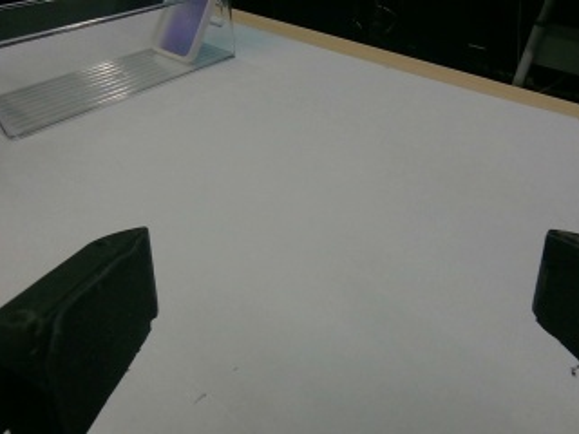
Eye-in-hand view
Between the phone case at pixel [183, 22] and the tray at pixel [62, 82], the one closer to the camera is the tray.
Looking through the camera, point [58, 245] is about 245 millimetres away.
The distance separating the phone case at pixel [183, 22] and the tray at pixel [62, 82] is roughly 142 millimetres.
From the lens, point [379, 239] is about 242 millimetres away.
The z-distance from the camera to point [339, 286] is 217 millimetres.
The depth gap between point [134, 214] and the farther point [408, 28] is 1543 millimetres.
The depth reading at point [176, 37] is 432 millimetres.
